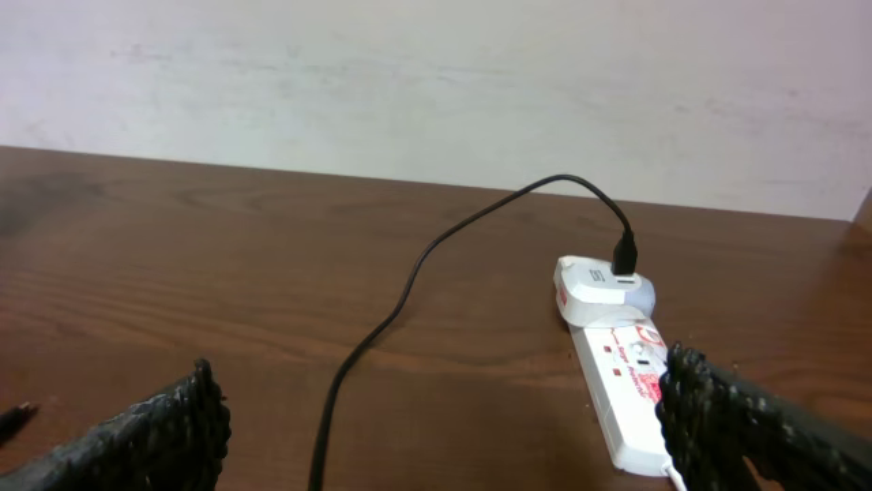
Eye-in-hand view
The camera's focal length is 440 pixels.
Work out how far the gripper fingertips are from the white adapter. 264 millimeters
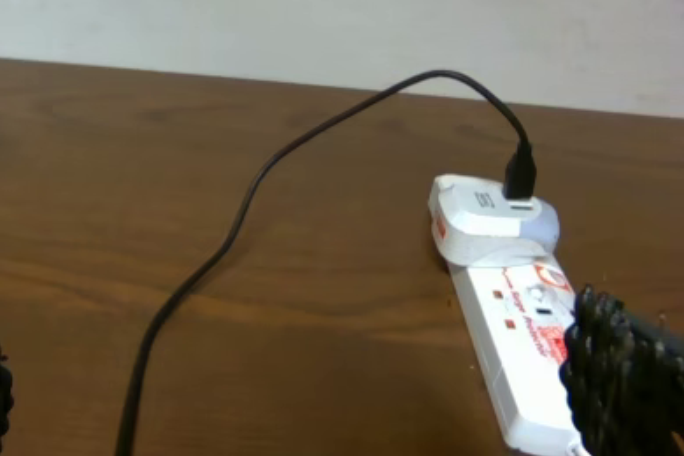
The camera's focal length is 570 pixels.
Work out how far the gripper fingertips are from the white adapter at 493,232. 264 millimeters
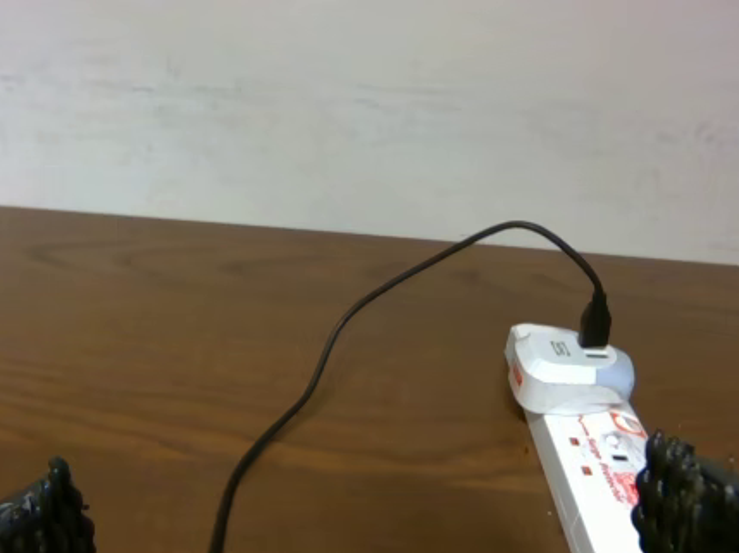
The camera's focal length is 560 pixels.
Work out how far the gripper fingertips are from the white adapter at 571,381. 264 millimeters
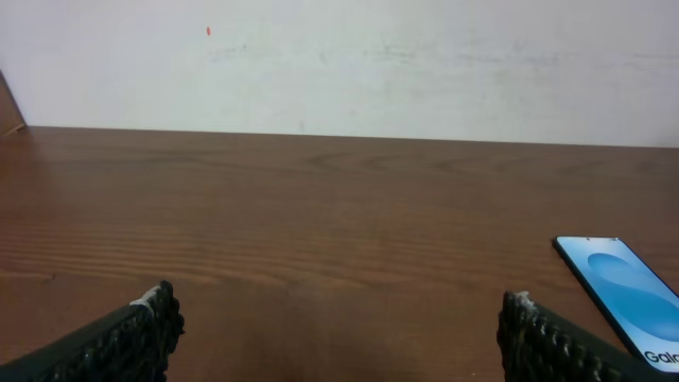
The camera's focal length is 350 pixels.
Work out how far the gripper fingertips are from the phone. 343 millimeters
